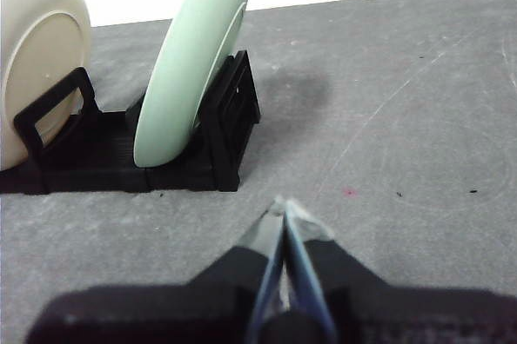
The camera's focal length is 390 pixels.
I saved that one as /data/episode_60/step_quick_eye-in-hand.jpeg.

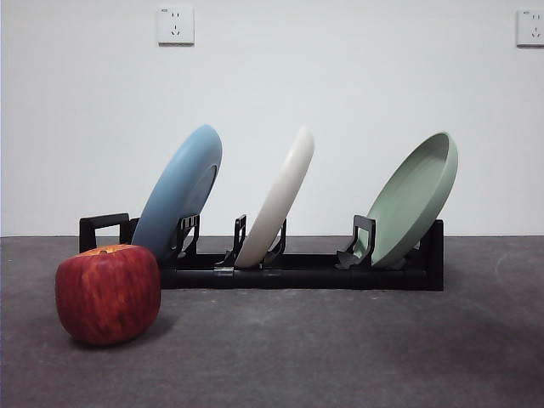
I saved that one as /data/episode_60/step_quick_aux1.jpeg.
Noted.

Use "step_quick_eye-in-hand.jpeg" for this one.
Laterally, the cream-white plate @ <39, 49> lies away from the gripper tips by 203mm to the left.
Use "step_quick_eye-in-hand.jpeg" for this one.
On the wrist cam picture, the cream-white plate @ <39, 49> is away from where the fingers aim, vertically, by 20mm up.
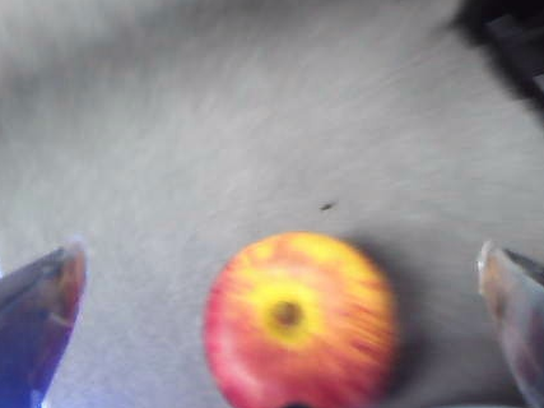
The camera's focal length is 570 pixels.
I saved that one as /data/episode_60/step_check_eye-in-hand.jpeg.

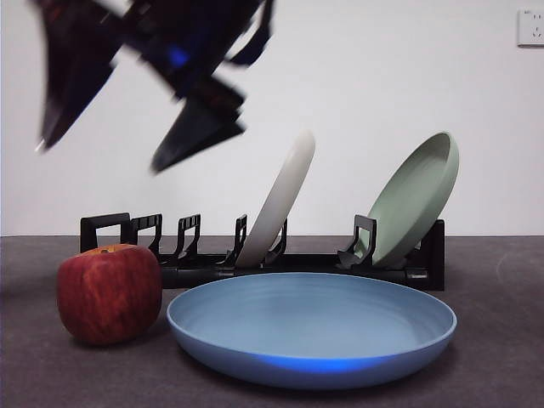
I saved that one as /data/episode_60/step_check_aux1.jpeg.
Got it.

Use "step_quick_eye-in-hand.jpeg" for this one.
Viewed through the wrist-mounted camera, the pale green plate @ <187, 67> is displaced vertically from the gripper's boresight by 23mm up.
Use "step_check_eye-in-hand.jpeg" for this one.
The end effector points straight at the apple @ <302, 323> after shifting 6mm to the right and 69mm down.
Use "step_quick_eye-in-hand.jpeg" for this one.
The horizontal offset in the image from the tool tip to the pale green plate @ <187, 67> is 60mm to the left.
